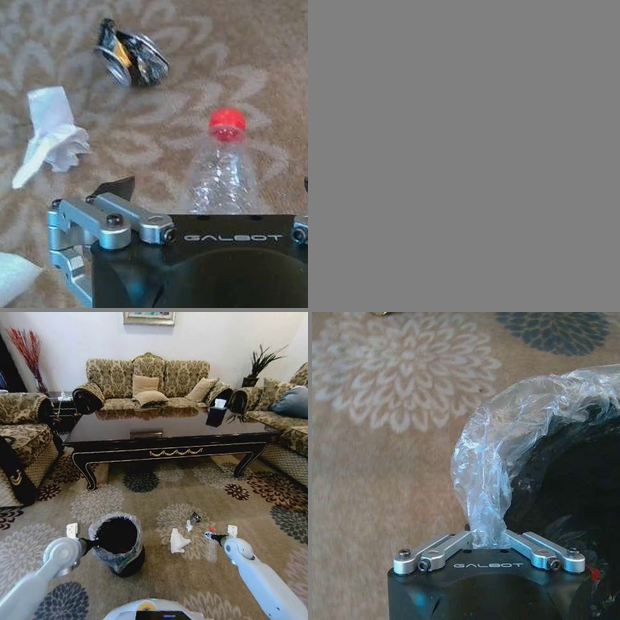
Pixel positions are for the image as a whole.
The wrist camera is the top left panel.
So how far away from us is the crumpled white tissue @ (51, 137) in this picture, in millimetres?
The depth is 298 mm.
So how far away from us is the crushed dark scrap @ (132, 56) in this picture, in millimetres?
The depth is 339 mm.
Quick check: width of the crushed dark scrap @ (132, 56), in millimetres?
72 mm or so.
